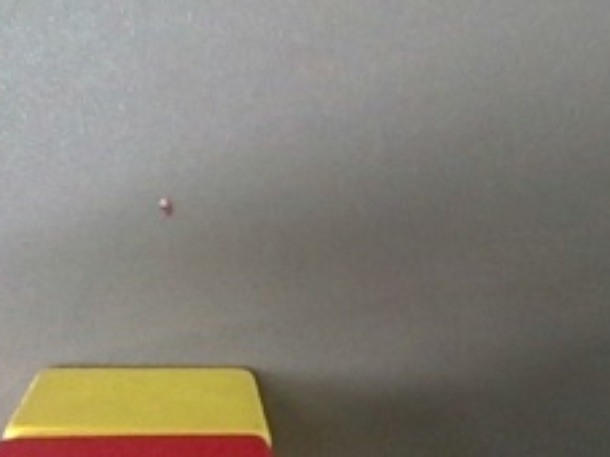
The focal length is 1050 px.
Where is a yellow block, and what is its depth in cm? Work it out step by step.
Position in the image: (73, 399)
Edges: (23, 401), (262, 406)
Apparent size = √((262 - 23)² + (406 - 401)²) = 239 px
Physical size ≈ 4.9 cm
Depth = focal length · physical size / apparent size = 1050 · 4.9 / 239 = 21.5 cm
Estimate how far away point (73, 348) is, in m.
0.236
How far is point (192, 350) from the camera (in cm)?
23.6
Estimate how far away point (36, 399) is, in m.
0.216
